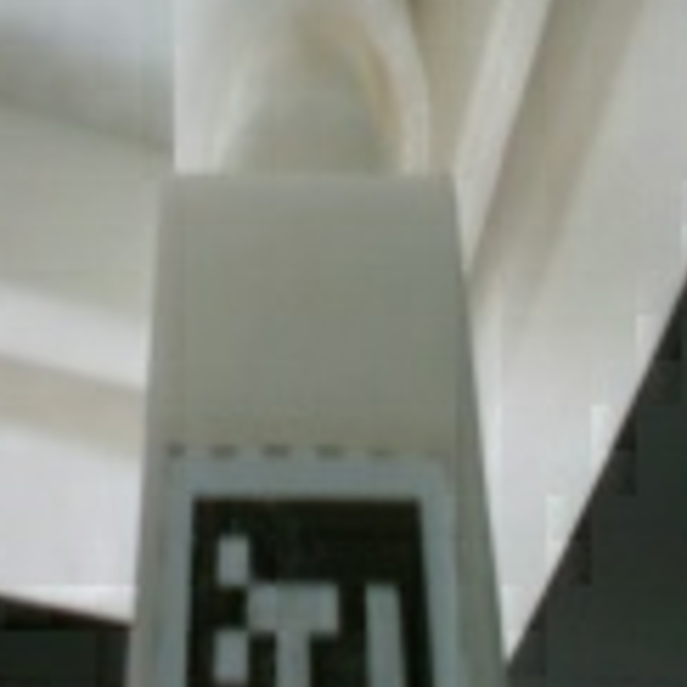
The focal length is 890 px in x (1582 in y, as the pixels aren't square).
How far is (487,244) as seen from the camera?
137 millimetres

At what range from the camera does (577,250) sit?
13.0 cm

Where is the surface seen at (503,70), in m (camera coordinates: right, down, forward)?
(0.020, -0.020, 0.117)

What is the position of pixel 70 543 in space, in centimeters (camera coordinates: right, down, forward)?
(-4.3, 1.8, 13.7)

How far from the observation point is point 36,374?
0.411ft

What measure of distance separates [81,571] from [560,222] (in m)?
0.079

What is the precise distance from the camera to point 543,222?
129 millimetres

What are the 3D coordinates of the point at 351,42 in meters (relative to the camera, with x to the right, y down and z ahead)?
(0.001, -0.018, 0.097)

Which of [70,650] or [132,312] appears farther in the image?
[70,650]

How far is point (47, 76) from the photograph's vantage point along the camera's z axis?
13.2cm

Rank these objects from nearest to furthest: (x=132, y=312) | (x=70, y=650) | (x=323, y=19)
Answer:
1. (x=323, y=19)
2. (x=132, y=312)
3. (x=70, y=650)

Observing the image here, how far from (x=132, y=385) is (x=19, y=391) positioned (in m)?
0.017

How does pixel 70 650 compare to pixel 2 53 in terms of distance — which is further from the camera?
pixel 70 650

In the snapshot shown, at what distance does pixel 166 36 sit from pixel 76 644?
8.8 cm

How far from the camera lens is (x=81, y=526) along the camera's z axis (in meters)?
0.137

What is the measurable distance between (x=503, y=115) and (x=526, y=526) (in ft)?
0.154

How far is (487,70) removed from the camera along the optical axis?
117 mm

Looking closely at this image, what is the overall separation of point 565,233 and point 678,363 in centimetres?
6.4

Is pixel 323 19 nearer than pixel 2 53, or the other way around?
pixel 323 19

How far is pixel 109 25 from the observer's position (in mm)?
131

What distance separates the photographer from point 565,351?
137 mm

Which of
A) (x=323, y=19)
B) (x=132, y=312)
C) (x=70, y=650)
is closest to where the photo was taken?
(x=323, y=19)

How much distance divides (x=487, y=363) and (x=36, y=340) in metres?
0.067
